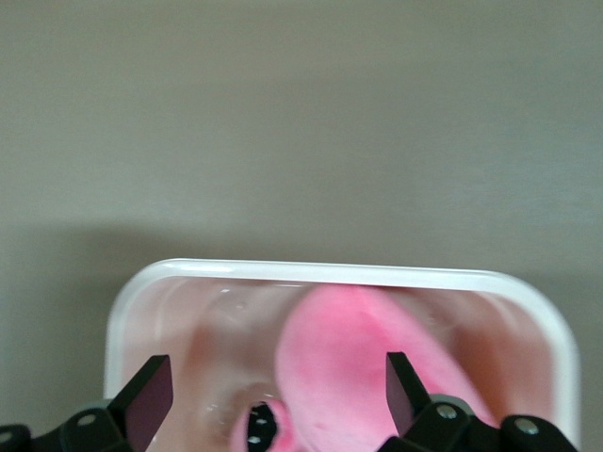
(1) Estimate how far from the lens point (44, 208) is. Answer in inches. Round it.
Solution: 18 in.
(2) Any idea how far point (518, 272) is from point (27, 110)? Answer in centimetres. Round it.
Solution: 62 cm.
